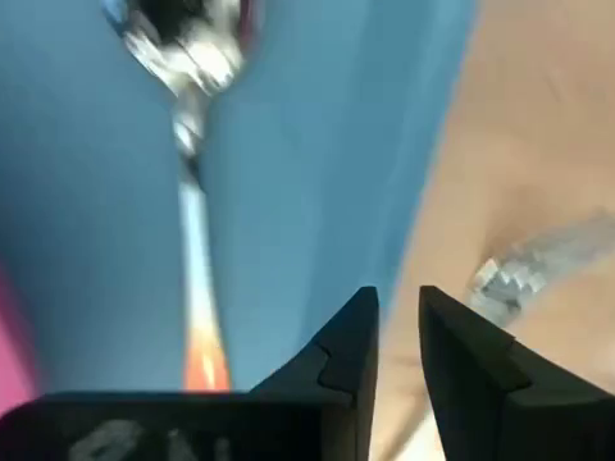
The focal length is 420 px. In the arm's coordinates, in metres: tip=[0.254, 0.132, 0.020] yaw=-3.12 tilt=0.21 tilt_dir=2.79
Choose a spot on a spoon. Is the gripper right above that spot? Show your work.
Spoon: at (188, 192)
Where the gripper would land: (373, 244)
Offset right in the picture ≈ -0.055 m
Offset up in the picture ≈ 0.023 m
Picture right, in the arm's axes = (cos(yaw), sin(yaw)) = (cos(-3.12), sin(-3.12)) = (-1.000, -0.022)
Picture up, in the arm's axes = (-sin(yaw), cos(yaw)) = (0.022, -1.000)
Move = offset right × picture right + offset up × picture up = -0.055 × (-1.000, -0.022) + 0.023 × (0.022, -1.000) = (0.056, -0.022) m
Target = tip + move = (0.254, 0.132) + (0.056, -0.022) = (0.310, 0.110) m
Length of the move = √(0.056² + (-0.022)²) = 0.060 m
Lined up (within 0.02 m)? 0.060 ≥ 0.02, so no
